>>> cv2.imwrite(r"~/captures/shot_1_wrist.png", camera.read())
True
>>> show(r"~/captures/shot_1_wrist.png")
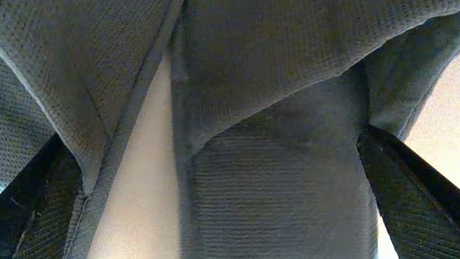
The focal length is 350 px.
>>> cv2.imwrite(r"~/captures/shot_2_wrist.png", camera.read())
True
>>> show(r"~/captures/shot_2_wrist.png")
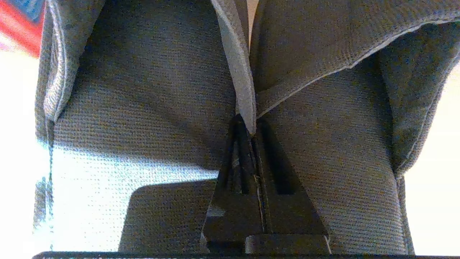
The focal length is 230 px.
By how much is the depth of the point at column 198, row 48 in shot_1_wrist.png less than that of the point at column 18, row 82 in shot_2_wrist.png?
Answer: 5.5 cm
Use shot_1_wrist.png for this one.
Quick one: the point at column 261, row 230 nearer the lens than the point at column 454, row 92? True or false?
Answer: True
